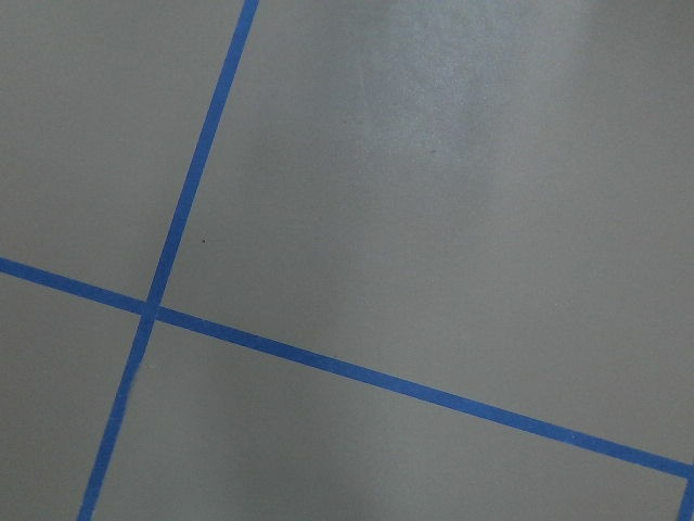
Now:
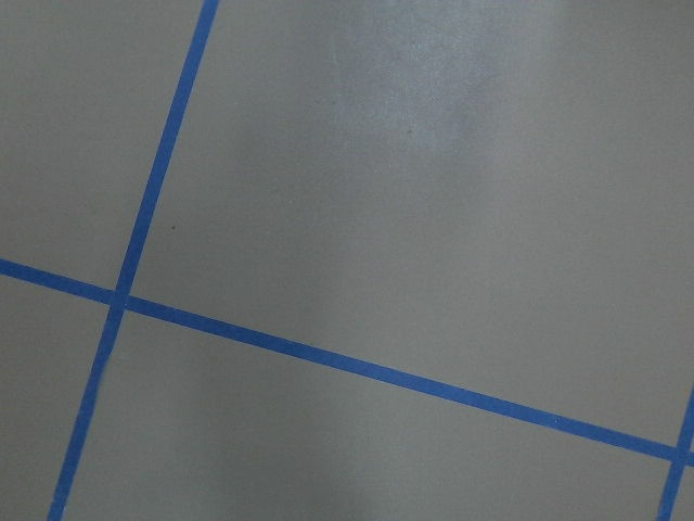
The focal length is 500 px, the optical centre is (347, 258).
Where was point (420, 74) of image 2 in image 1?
[444, 96]
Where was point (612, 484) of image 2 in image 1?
[628, 501]
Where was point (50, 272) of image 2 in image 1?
[84, 283]
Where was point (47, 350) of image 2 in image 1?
[79, 357]
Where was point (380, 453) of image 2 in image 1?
[400, 464]
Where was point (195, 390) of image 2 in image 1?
[221, 399]
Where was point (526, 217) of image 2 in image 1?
[546, 236]
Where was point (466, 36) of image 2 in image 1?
[489, 59]
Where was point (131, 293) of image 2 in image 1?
[162, 304]
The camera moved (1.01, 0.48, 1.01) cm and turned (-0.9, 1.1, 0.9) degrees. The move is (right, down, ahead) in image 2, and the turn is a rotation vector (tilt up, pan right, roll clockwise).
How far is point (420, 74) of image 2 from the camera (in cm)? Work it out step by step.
Match in image 1: (444, 96)
Lens distortion: small
With the camera's turn undone = (444, 96) rotated by (0.9, -1.1, -0.9) degrees = (432, 86)
Parallax in x = 432 - 420 = 12 px
Pixels from centre = 432 - 347 = 85 px
Depth = (focal length * move right - pixels from centre * move ahead) / parallax = (500 * 1.01 - 85 * 1.01) / 12 = (505 - 85.85) / 12 = 419.15 / 12 = 34.9 cm
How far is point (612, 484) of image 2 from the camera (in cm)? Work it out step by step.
Match in image 1: (628, 501)
Lens distortion: small
With the camera's turn undone = (628, 501) rotated by (0.9, -1.1, -0.9) degrees = (617, 485)
Parallax in x = 617 - 612 = 5 px, too small to triangulate
Estimated depth: about 34.6 cm
